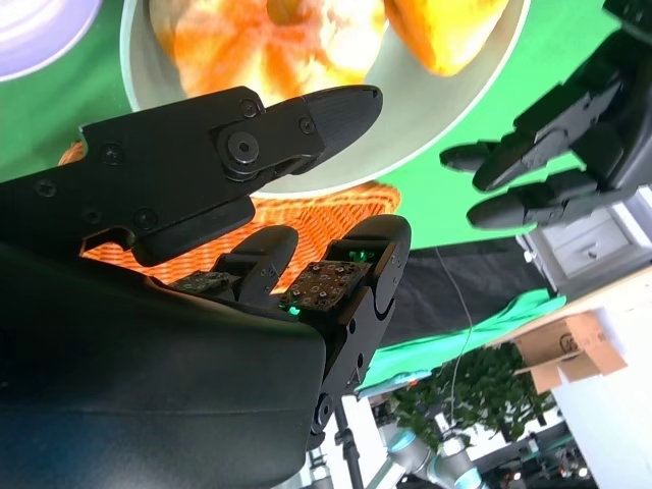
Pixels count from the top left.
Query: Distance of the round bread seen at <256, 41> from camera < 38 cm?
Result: Yes.
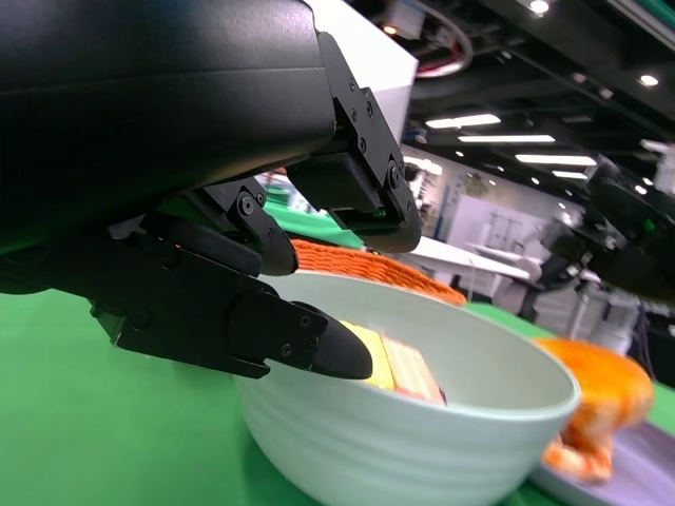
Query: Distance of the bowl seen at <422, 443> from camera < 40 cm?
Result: Yes.
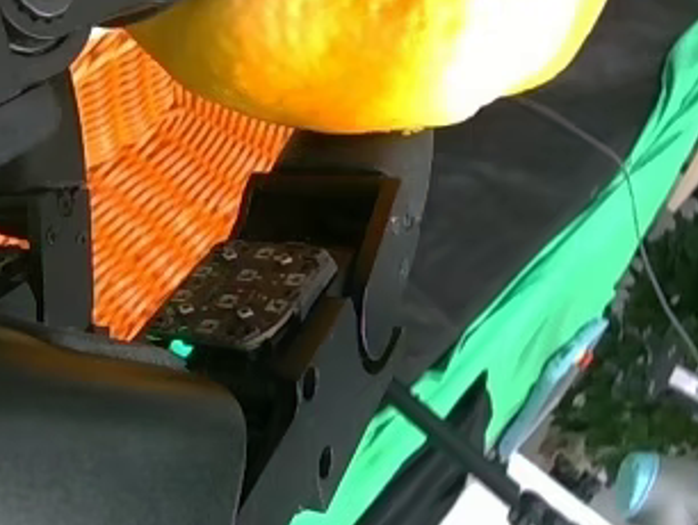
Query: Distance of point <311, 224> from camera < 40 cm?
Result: Yes.
